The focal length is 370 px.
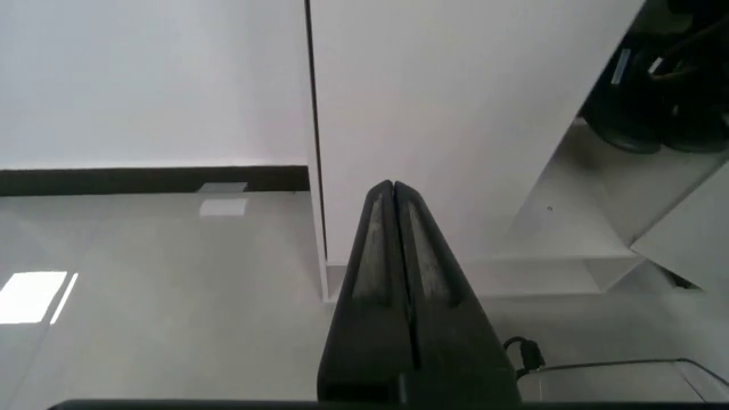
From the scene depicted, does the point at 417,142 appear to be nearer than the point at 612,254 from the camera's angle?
Yes

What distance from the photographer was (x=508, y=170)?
0.314 meters

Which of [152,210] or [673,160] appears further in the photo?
[152,210]

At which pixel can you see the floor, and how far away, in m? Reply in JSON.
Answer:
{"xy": [149, 308], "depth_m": 0.441}

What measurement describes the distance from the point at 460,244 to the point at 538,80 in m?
0.188

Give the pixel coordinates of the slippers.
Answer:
[668, 97]

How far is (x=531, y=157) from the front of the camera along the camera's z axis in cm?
30.5

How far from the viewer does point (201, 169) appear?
52.5 cm

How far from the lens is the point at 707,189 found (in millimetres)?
346

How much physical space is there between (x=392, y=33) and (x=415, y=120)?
0.066 metres

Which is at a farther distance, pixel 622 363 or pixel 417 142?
pixel 622 363

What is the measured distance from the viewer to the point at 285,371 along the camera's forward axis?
40.5 centimetres

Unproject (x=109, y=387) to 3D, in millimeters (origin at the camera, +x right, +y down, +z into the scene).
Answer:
(-263, 184, 385)

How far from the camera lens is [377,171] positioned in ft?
1.017

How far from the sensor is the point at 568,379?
0.419m

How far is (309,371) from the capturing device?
408mm

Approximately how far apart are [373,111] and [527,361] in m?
0.337

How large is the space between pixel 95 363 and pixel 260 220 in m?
0.246

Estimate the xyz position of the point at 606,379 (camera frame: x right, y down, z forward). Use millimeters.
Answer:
(277, 192, 420)
